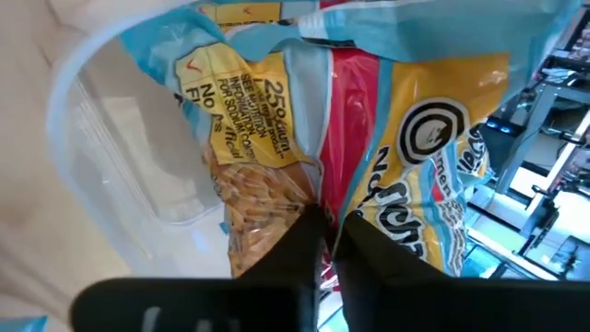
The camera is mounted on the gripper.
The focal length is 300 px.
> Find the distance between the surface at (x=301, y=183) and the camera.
9.6 centimeters
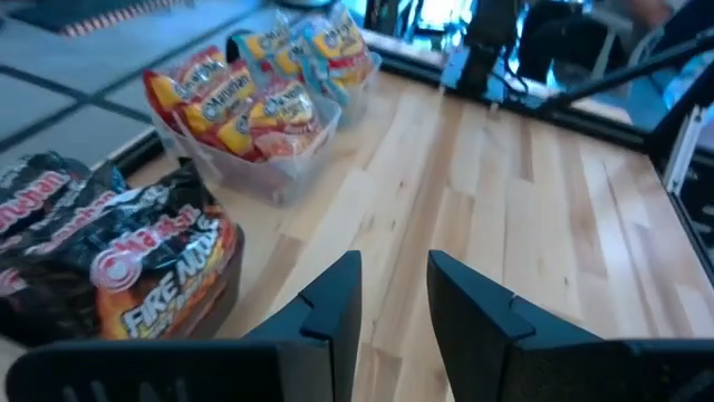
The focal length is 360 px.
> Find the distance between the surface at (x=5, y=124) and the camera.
154.8 centimeters
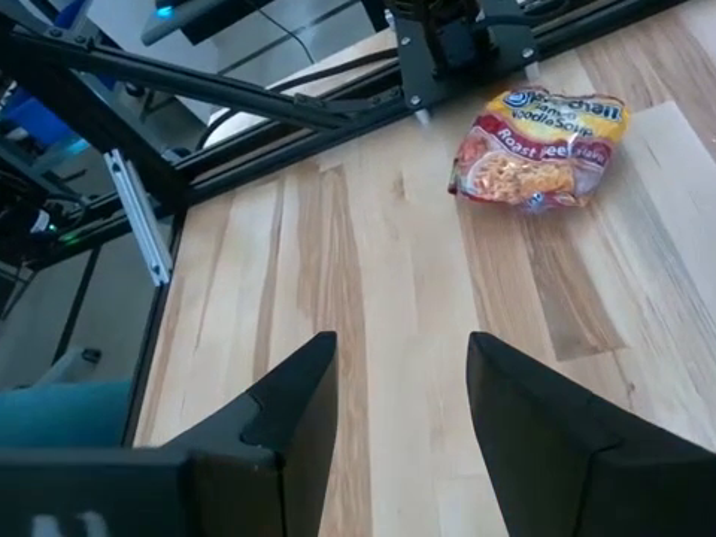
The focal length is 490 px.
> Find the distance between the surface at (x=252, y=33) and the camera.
262.1 centimeters
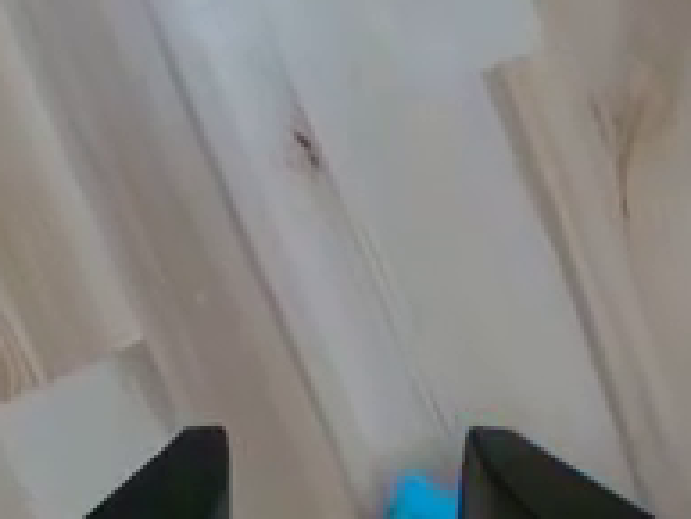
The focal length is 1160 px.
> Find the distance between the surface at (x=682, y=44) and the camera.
33.4 centimeters
